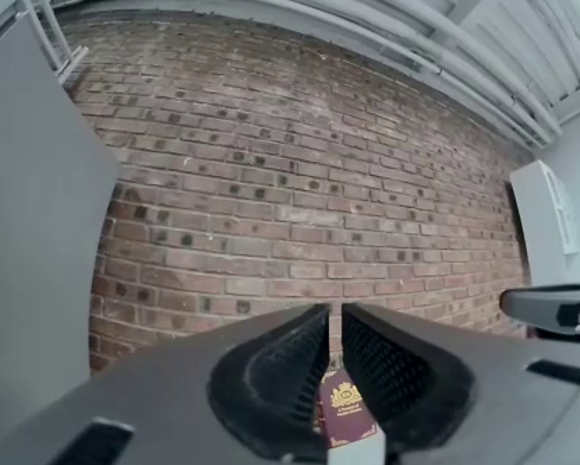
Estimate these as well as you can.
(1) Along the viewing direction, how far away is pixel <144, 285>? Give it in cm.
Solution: 57.0 cm
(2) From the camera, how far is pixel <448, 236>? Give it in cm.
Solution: 81.1 cm
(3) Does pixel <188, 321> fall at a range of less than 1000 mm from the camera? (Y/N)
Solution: Y
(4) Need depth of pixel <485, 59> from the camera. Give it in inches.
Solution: 26.7 in
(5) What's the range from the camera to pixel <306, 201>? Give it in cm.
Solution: 70.9 cm
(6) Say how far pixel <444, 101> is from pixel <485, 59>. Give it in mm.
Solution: 421 mm
